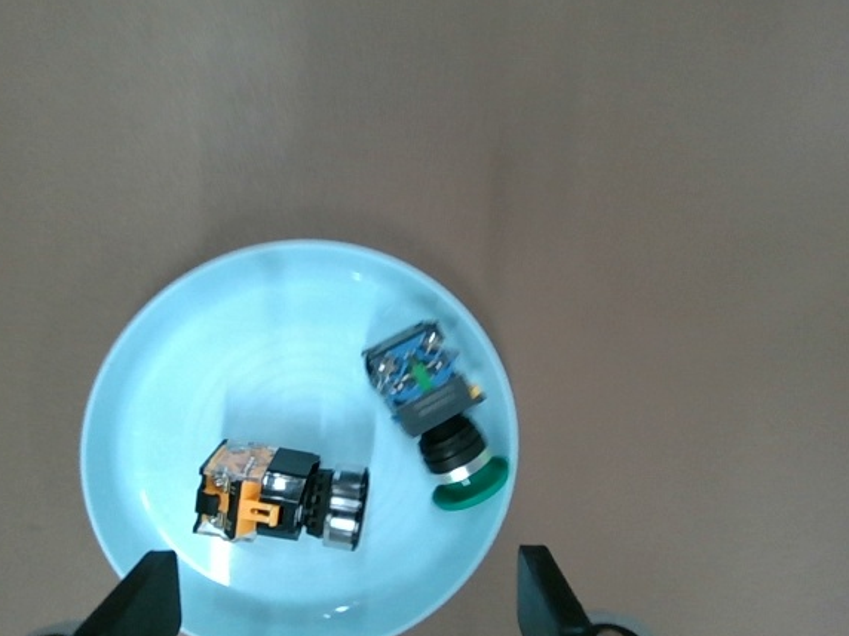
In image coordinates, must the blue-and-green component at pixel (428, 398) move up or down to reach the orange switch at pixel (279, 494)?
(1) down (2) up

1

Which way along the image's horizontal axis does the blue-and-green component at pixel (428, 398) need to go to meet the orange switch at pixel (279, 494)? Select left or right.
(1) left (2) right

1

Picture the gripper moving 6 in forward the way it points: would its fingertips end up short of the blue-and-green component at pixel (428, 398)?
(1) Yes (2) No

2

